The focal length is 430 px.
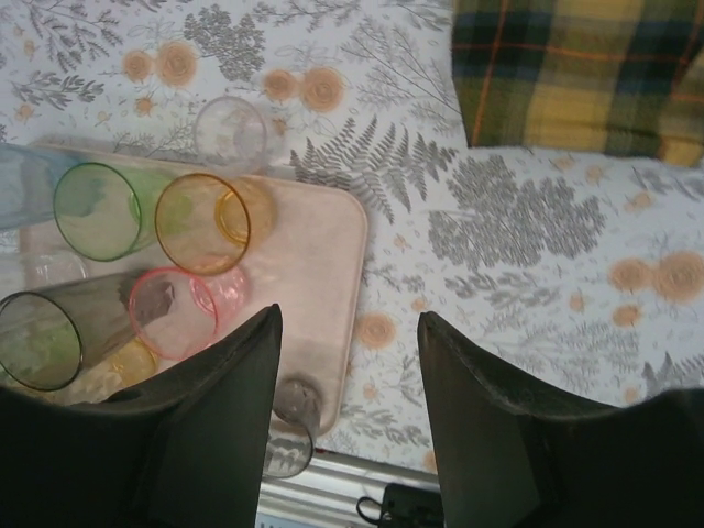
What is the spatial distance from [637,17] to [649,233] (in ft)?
0.581

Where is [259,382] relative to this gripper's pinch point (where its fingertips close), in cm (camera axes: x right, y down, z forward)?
(-2.3, 1.2, -3.6)

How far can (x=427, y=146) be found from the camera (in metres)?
0.395

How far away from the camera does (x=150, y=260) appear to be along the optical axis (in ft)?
1.511

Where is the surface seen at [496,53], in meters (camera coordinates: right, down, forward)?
(0.110, -0.162, 0.333)

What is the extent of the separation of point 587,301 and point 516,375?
1.190 ft

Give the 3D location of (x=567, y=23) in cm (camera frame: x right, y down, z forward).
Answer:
(15.8, -17.7, 31.8)

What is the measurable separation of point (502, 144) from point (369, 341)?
22.6cm

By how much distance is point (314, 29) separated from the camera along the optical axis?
1.279 feet

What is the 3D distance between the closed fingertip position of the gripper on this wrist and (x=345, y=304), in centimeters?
28.6

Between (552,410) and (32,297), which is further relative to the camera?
(32,297)

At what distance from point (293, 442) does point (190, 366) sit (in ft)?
1.072

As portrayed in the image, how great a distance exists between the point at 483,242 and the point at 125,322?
1.103ft

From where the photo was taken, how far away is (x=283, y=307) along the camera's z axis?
1.464ft

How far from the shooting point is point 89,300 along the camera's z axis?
0.353 metres

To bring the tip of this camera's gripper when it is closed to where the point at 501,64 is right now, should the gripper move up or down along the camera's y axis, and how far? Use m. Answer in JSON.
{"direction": "up", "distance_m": 0.172}

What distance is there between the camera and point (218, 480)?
3.18 inches

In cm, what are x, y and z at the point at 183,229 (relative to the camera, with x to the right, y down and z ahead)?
(-15.1, -2.9, 38.0)

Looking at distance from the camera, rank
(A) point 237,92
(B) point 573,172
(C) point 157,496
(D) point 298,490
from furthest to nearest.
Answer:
(D) point 298,490 > (A) point 237,92 > (B) point 573,172 > (C) point 157,496

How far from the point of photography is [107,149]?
0.446 metres

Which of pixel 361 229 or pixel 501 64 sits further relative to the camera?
pixel 361 229

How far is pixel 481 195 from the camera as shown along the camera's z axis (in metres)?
0.396

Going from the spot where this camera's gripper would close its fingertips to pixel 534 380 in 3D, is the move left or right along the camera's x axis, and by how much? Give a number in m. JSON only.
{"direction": "right", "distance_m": 0.038}

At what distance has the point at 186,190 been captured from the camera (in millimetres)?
352

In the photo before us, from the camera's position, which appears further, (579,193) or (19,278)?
(19,278)

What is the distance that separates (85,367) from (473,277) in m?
0.344

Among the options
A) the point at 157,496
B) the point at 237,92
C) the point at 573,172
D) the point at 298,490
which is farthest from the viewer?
the point at 298,490
